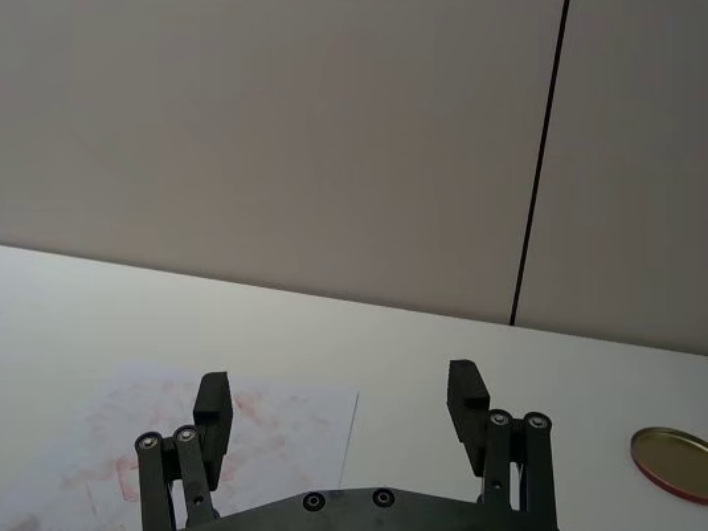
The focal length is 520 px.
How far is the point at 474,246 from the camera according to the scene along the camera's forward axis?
55.3 cm

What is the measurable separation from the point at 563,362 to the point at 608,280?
110 millimetres

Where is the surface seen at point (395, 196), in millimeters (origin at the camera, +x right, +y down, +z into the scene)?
(43, -73, 548)

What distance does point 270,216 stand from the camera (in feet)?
1.903

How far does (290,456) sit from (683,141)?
0.440 metres

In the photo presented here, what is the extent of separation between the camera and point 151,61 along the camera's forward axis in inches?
21.42

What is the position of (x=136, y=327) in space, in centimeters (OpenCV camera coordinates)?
(-20.8, 6.0, 49.1)

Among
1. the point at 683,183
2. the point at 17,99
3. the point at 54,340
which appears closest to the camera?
the point at 54,340

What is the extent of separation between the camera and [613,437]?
0.406 meters

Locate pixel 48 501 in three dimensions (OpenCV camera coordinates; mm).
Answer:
(-185, 143, 309)

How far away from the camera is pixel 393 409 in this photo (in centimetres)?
41.4

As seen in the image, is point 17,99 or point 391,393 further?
point 17,99

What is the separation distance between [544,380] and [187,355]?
1.029 ft

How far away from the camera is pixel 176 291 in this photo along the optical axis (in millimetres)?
566

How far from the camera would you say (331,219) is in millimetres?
569

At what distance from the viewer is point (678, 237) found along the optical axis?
513 millimetres

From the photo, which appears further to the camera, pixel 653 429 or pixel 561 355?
pixel 561 355

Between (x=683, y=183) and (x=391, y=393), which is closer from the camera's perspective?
(x=391, y=393)

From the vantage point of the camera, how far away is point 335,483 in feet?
1.124

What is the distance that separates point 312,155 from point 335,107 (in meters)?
0.055

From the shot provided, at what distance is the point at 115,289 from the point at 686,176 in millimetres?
584

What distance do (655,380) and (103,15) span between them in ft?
2.146

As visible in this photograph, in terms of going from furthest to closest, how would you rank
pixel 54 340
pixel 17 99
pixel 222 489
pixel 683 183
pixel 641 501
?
1. pixel 17 99
2. pixel 683 183
3. pixel 54 340
4. pixel 641 501
5. pixel 222 489
